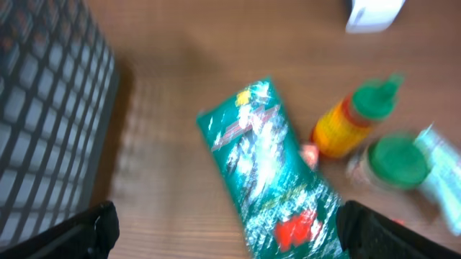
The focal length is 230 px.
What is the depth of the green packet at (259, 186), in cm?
32.7
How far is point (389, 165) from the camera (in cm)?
27.7
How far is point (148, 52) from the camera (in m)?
0.46
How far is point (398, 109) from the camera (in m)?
0.39
